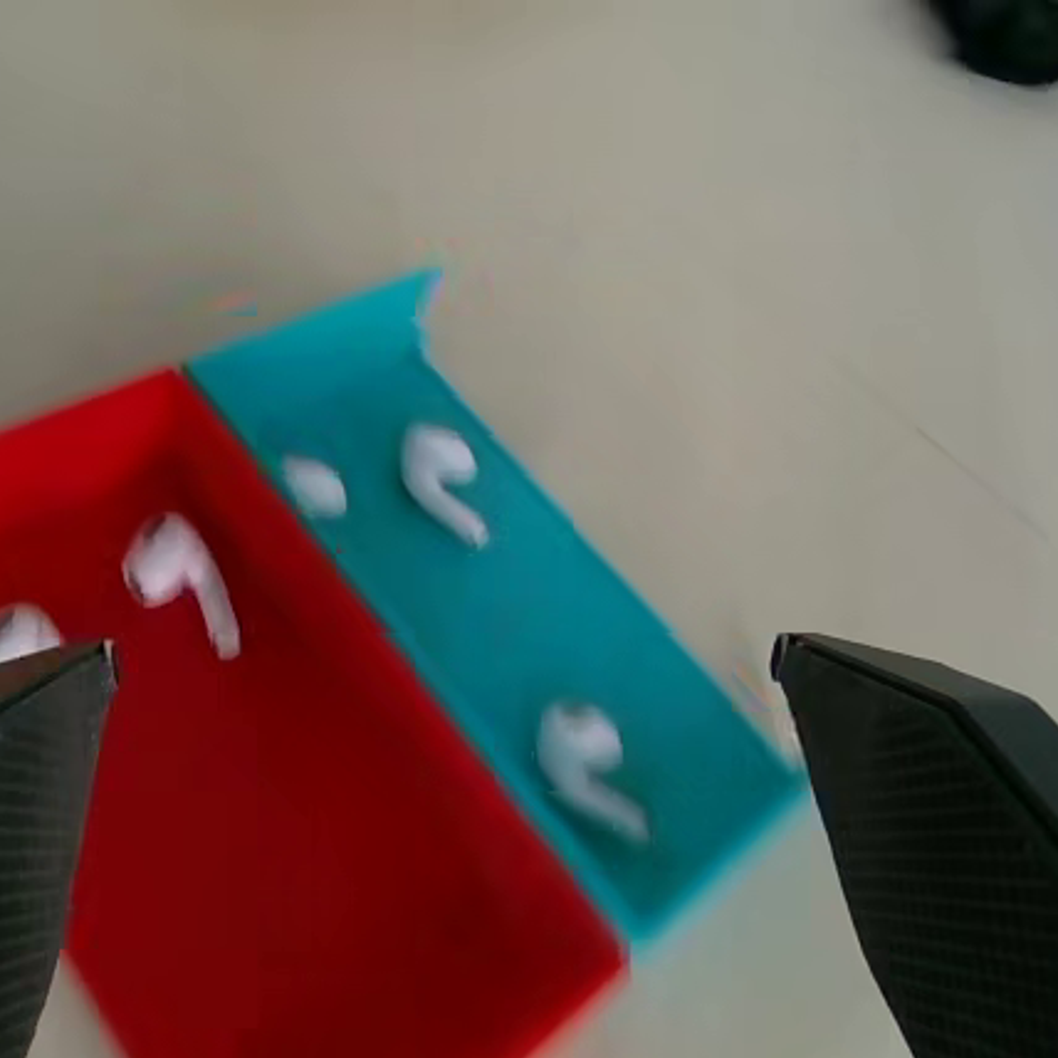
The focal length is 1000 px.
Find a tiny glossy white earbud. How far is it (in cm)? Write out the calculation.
Position in the image: (577, 742)
Opposite edges: (563, 703), (605, 829)
Apparent size = sqrt((605 - 563)^2 + (829 - 703)^2) = 133 px
Real size ≈ 3.1 cm
Distance = focal length * real size / apparent size = 1000 * 3.1 / 133 = 23.3 cm
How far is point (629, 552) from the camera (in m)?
0.272
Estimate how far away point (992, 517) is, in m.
0.303
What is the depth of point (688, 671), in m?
0.253
